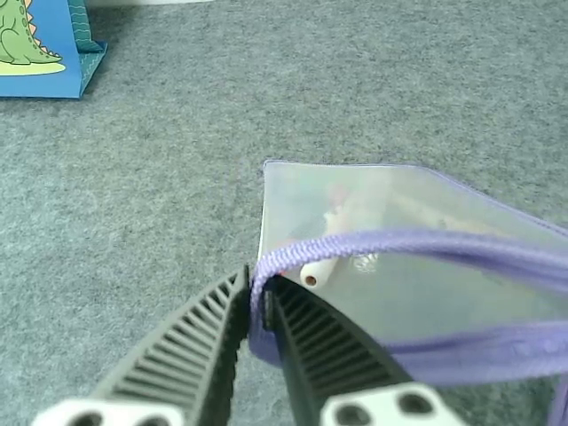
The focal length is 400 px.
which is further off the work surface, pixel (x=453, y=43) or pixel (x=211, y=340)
It's pixel (x=211, y=340).

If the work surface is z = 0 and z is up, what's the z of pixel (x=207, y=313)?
Its height is 159 mm.

